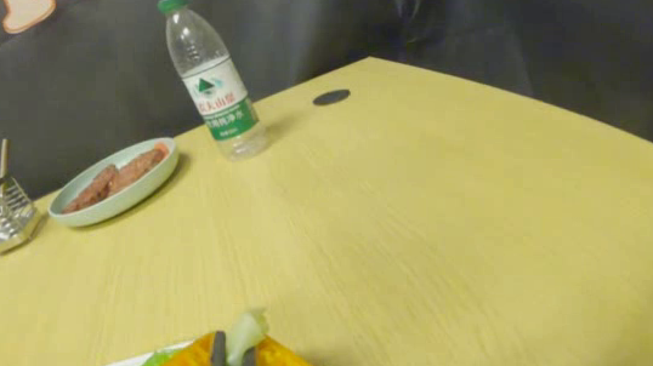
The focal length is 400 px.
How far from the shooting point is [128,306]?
27.5 cm

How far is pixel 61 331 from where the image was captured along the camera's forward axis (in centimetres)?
25.9

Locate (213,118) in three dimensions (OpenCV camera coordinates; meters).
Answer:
(-0.133, -0.090, 0.454)

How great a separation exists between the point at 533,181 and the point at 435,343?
0.161m

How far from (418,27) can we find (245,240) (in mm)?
710

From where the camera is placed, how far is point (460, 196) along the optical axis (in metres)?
0.282

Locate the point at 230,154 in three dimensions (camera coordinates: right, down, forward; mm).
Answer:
(-119, -41, 484)

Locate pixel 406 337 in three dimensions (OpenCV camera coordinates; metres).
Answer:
(0.044, 0.089, 0.187)

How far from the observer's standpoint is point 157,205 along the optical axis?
440 mm

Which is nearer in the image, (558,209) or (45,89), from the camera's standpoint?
(558,209)

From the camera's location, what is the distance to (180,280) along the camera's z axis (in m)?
0.290

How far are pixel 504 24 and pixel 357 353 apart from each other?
839mm

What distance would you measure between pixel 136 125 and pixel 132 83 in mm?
105

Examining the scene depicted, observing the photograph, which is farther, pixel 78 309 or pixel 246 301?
pixel 78 309

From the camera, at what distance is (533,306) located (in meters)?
0.176

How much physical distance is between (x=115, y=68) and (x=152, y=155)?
323 mm

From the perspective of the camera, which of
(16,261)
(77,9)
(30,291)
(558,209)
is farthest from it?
(77,9)

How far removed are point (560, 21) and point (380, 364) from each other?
31.45 inches

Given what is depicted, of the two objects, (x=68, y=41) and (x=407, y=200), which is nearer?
(x=407, y=200)

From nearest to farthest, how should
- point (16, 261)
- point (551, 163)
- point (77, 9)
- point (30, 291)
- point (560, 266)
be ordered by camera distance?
point (560, 266) → point (551, 163) → point (30, 291) → point (16, 261) → point (77, 9)

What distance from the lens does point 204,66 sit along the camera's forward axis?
424mm

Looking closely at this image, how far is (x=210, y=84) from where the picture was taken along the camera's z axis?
0.431 meters

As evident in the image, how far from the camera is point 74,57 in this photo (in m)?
0.653
